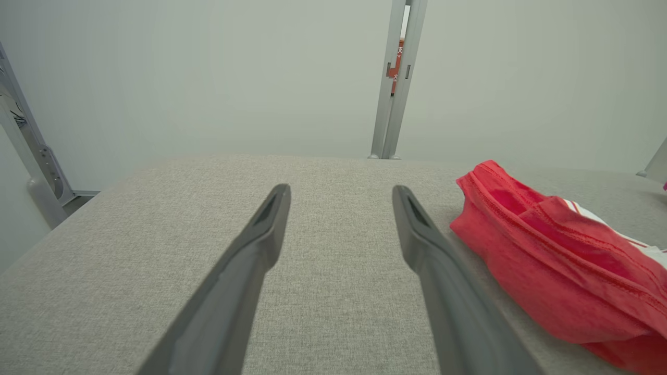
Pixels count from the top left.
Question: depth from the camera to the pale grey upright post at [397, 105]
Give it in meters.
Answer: About 0.708 meters.

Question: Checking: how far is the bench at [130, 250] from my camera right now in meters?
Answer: About 0.245 meters.

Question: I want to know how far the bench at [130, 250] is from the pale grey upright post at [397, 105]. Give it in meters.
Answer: About 0.660 meters.

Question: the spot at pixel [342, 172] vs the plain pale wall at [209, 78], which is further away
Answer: The plain pale wall at [209, 78].

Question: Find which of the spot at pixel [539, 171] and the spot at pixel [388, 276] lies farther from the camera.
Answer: The spot at pixel [539, 171].

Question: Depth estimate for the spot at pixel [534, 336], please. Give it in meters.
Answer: About 0.193 meters.

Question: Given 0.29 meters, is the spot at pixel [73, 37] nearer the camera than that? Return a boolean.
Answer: False

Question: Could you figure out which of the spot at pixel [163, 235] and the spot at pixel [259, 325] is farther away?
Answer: The spot at pixel [163, 235].

